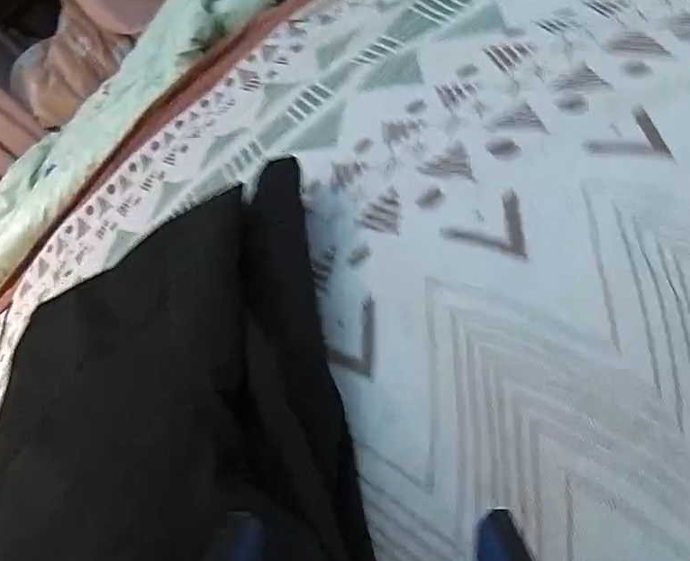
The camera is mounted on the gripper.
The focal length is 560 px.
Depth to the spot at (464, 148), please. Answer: Around 30.6 cm.
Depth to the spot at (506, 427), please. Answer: Around 17.7 cm.
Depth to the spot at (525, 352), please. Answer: Around 19.1 cm.
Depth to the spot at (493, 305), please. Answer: Around 21.6 cm.
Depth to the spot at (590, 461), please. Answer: Around 14.9 cm.
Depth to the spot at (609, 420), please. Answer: Around 15.4 cm.
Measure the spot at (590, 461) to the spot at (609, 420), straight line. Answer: Around 1.4 cm.
